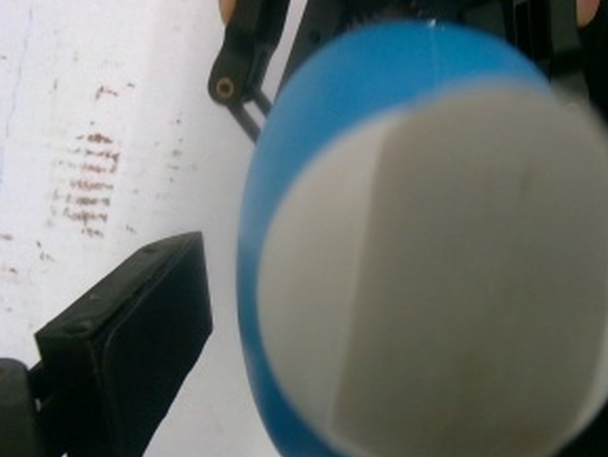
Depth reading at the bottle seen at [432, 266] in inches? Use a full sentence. The camera sees the bottle seen at [432, 266] at a depth of 2.4 in.
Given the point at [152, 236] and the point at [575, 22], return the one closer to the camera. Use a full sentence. The point at [152, 236] and the point at [575, 22] differ in depth, and the closer of them is the point at [575, 22].
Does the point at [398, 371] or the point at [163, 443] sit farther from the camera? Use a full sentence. Seen from the camera, of the point at [398, 371] and the point at [163, 443] the further one is the point at [163, 443].
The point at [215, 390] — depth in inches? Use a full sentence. The picture puts the point at [215, 390] at a depth of 13.6 in.
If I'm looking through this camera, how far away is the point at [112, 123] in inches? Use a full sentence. By my estimate, the point at [112, 123] is 13.4 in from the camera.
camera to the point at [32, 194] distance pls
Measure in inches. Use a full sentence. The camera is separated from the point at [32, 194] by 13.5 in.
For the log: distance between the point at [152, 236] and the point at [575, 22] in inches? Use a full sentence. The vector from the point at [152, 236] to the point at [575, 22] has a length of 11.7 in.
